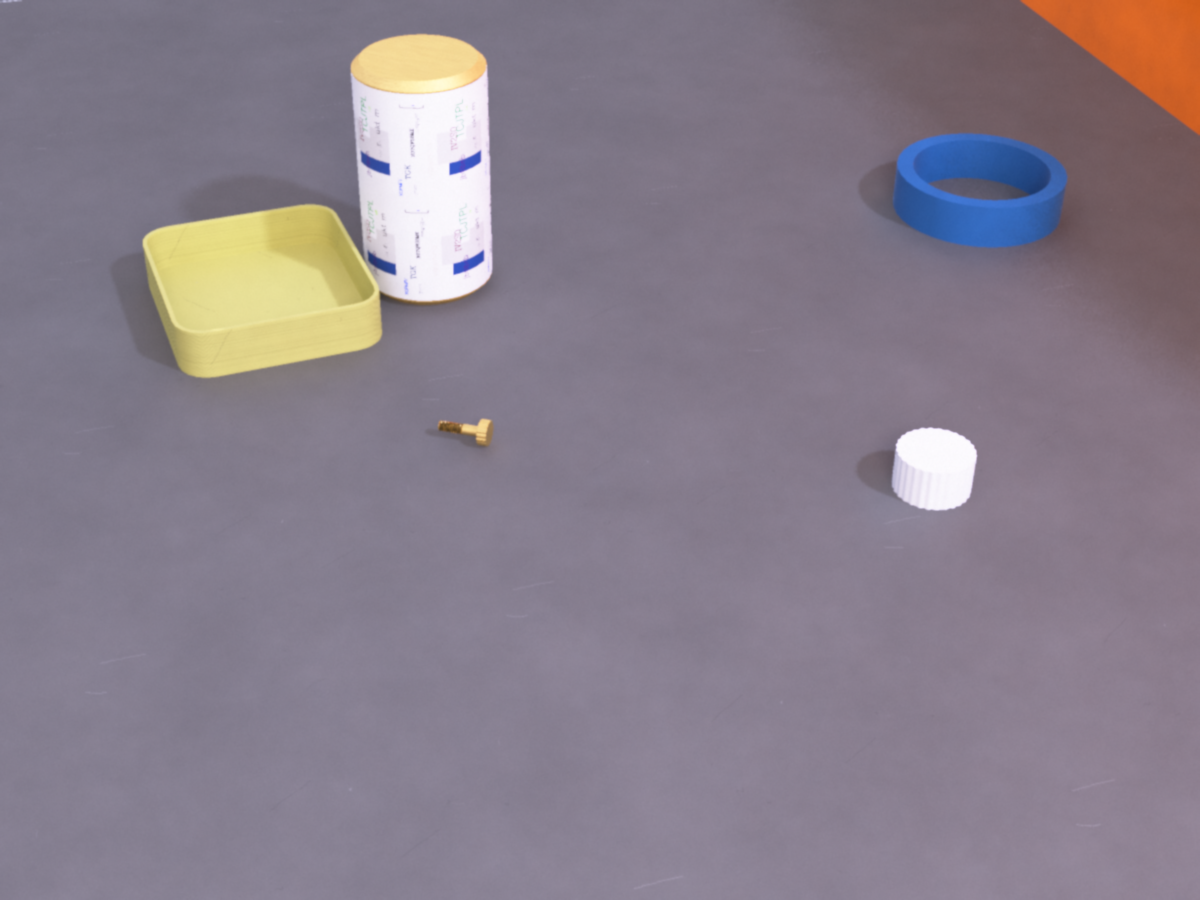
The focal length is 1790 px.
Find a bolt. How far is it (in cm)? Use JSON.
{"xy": [471, 430], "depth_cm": 81.2}
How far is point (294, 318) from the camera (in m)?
0.859
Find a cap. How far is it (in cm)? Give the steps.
Pixel: (933, 469)
Edge pixels: (894, 464), (972, 474)
Span in pixels = √((972 − 894)² + (474 − 464)²) = 79 px
True span ≈ 3.4 cm
Depth = focal length × true span / span in pixels = 1790 × 3.4 / 79 = 77.0 cm
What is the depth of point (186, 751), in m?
0.653
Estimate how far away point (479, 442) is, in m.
0.810
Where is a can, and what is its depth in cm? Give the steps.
Pixel: (423, 167)
Edge pixels: (417, 35), (428, 304)
Span in pixels = √((428 − 417)² + (304 − 35)²) = 269 px
True span ≈ 13.4 cm
Depth = focal length × true span / span in pixels = 1790 × 13.4 / 269 = 89.2 cm
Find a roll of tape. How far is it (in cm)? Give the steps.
Pixel: (977, 214)
Edge pixels: (895, 179), (1062, 200)
Span in pixels = √((1062 − 895)² + (200 − 179)²) = 168 px
True span ≈ 9.1 cm
Depth = focal length × true span / span in pixels = 1790 × 9.1 / 168 = 97.0 cm
